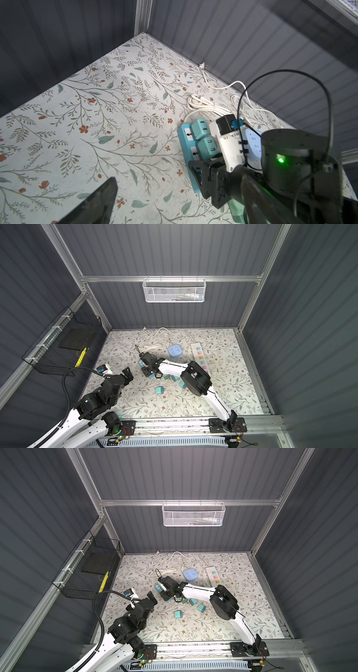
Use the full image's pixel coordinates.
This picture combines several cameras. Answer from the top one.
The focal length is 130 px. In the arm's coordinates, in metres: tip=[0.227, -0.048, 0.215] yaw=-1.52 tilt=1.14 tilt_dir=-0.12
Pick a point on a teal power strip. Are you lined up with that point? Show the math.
Teal power strip: pixel (183, 135)
Spot straight below the gripper: (141, 202)
Gap right in the picture: about 0.082 m
Gap up in the picture: about 0.135 m
Picture right, in the arm's axes = (cos(yaw), sin(yaw)) = (cos(-1.52), sin(-1.52)) = (0.051, -0.999)
Picture up, in the arm's axes = (-sin(yaw), cos(yaw)) = (0.999, 0.051)
Move = gap right * picture right + gap up * picture up = 0.082 * (0.051, -0.999) + 0.135 * (0.999, 0.051) = (0.139, -0.075) m
Goal = tip + move = (0.227, -0.048) + (0.139, -0.075) = (0.366, -0.123) m
Length of the move = sqrt(0.139^2 + (-0.075)^2) = 0.158 m
Lined up (within 0.02 m)? 0.158 >= 0.02, so no
